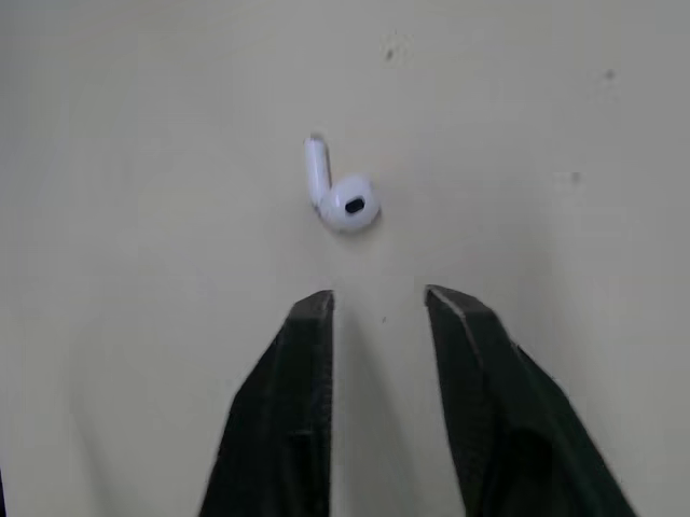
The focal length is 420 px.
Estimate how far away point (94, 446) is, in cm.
13.0
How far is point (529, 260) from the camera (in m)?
0.127
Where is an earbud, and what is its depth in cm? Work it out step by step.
Location: (343, 194)
Edge pixels: (308, 138), (362, 229)
Size in the image = sqrt((362 - 308)^2 + (229 - 138)^2) = 106 px
Physical size ≈ 3.3 cm
Depth = focal length * physical size / size in the image = 420 * 3.3 / 106 = 13.1 cm
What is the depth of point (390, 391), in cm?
12.1
